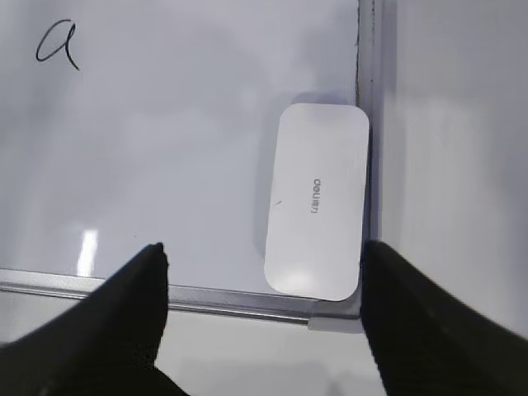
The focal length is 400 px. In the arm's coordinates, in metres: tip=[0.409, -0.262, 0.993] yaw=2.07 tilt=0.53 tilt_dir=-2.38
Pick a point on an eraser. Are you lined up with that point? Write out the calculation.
Eraser: pixel (318, 210)
Where the gripper would land: (292, 240)
Error right in the image ≈ 0.018 m
Error up in the image ≈ 0.020 m
Image right, in the arm's axes = (cos(yaw), sin(yaw)) = (cos(2.07), sin(2.07)) = (-0.479, 0.878)
Image up, in the arm's axes = (-sin(yaw), cos(yaw)) = (-0.878, -0.479)
Move = error right · image right + error up · image up = 0.018 · (-0.479, 0.878) + 0.020 · (-0.878, -0.479) = (-0.026, 0.006) m
Goal = tip + move = (0.409, -0.262) + (-0.026, 0.006) = (0.383, -0.256) m
Length of the move = √((-0.026)² + 0.006²) = 0.027 m
Lined up (within 0.02 m)? 0.027 ≥ 0.02, so no
